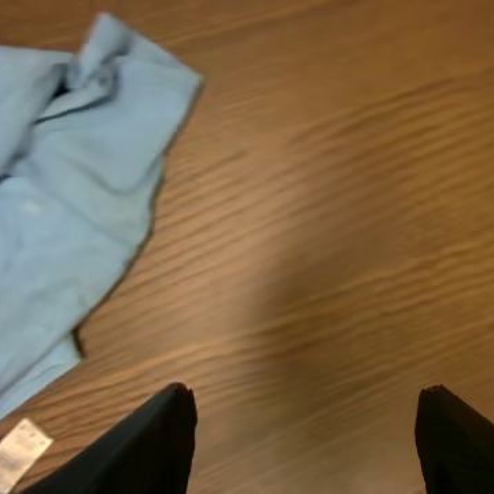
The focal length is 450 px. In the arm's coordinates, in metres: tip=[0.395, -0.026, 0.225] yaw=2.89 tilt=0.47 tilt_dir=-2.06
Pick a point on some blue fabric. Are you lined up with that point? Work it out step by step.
Blue fabric: at (21, 136)
Spot straight below the gripper: (269, 301)
Gap right in the image ≈ -0.169 m
Gap up in the image ≈ 0.114 m
Image right, in the arm's axes = (cos(yaw), sin(yaw)) = (cos(2.89), sin(2.89)) = (-0.969, 0.249)
Image up, in the arm's axes = (-sin(yaw), cos(yaw)) = (-0.249, -0.969)
Move = gap right × image right + gap up × image up = -0.169 × (-0.969, 0.249) + 0.114 × (-0.249, -0.969) = (0.135, -0.153) m
New position = tip + move = (0.395, -0.026) + (0.135, -0.153) = (0.530, -0.179) m
Distance to move = √(0.135² + (-0.153)²) = 0.204 m
Lined up (within 0.02 m)? 0.204 ≥ 0.02, so no
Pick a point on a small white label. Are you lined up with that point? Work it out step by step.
Small white label: at (21, 448)
Spot straight below the gripper: (269, 301)
Gap right in the image ≈ -0.172 m
Gap up in the image ≈ -0.101 m
Image right, in the arm's axes = (cos(yaw), sin(yaw)) = (cos(2.89), sin(2.89)) = (-0.969, 0.249)
Image up, in the arm's axes = (-sin(yaw), cos(yaw)) = (-0.249, -0.969)
Move = gap right × image right + gap up × image up = -0.172 × (-0.969, 0.249) + (-0.101) × (-0.249, -0.969) = (0.192, 0.055) m
New position = tip + move = (0.395, -0.026) + (0.192, 0.055) = (0.587, 0.029) m
Distance to move = √(0.192² + 0.055²) = 0.200 m
Lined up (within 0.02 m)? 0.200 ≥ 0.02, so no
